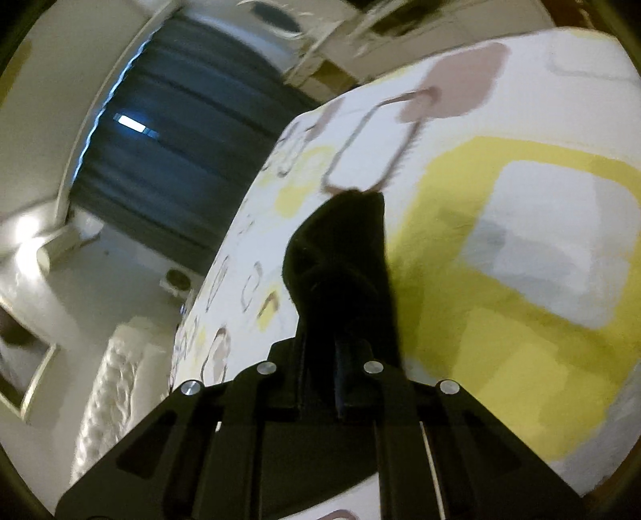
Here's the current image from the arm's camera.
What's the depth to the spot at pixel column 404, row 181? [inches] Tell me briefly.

About 10.1 inches.

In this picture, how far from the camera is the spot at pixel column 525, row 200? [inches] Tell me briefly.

The spot at pixel column 525, row 200 sits about 5.0 inches away.

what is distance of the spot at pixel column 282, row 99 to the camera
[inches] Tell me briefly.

Depth: 103.2 inches.

